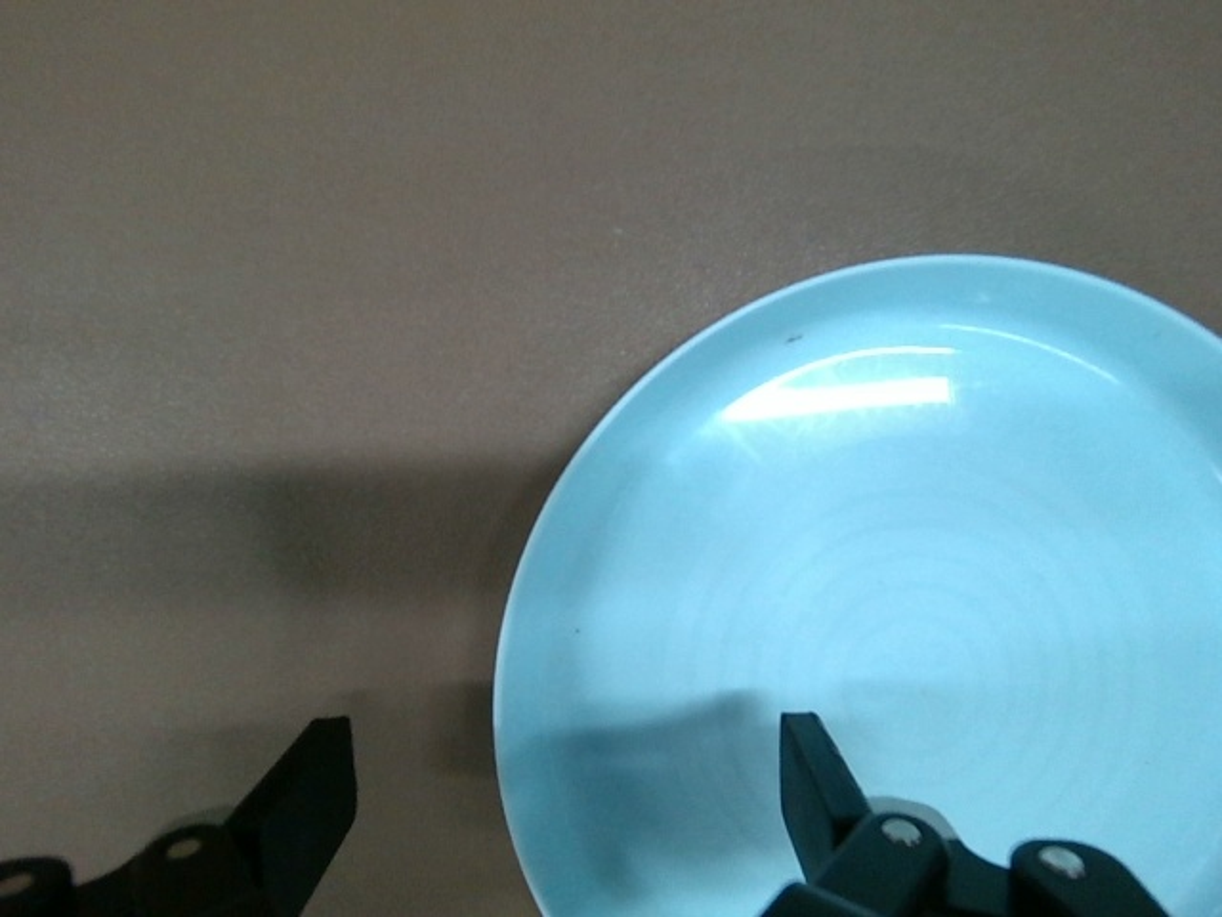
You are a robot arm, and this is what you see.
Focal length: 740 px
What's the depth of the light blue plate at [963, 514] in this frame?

6.3 inches

